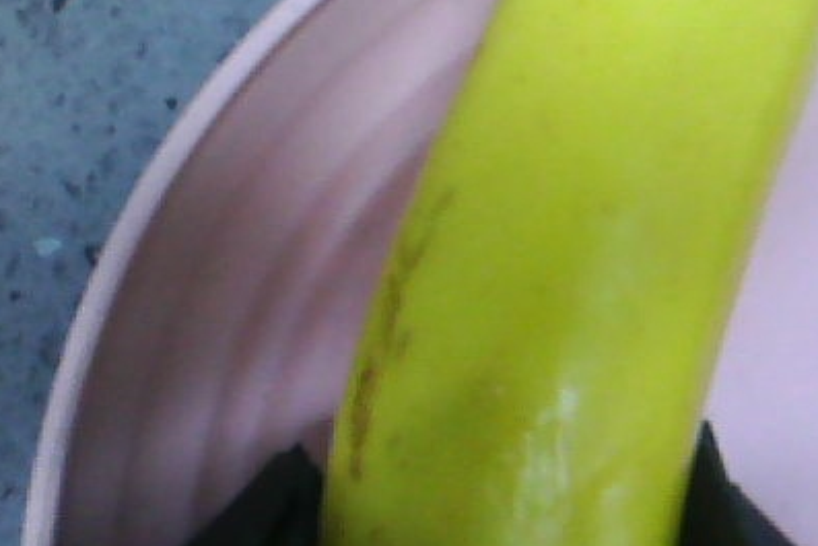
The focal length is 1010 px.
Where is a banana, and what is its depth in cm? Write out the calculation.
Location: (520, 417)
Endpoints: (373, 308), (706, 385)
Apparent size = √((706 - 373)² + (385 - 308)²) = 342 px
True size ≈ 3.7 cm
Depth = focal length · true size / apparent size = 1010 · 3.7 / 342 = 10.9 cm
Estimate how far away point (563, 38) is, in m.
0.112
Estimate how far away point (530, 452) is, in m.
0.100
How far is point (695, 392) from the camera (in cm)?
11.1
